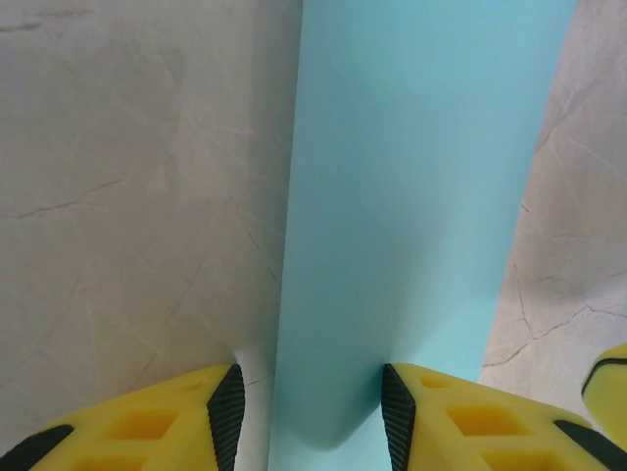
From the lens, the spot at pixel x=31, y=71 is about 2.3 in away.
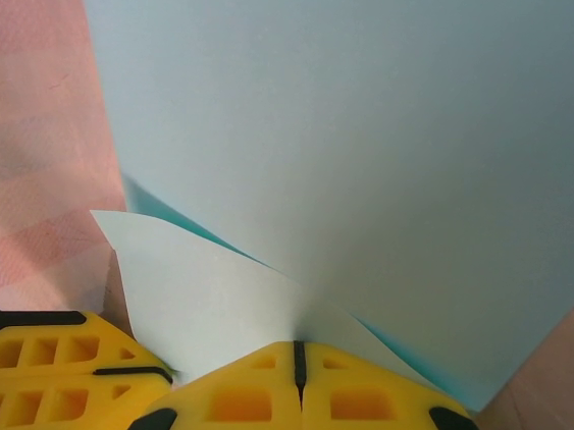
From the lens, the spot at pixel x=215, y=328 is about 4.5 in away.
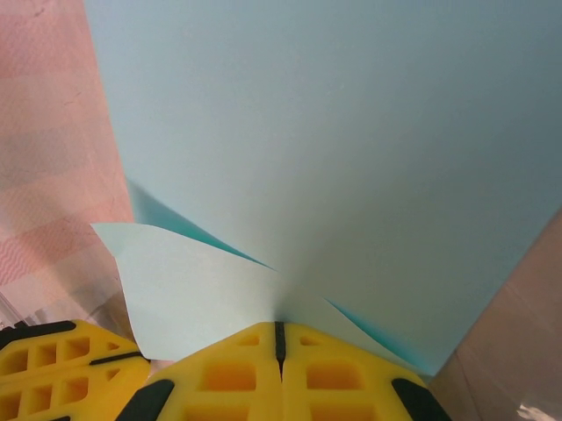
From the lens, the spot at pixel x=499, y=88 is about 1.7 in away.
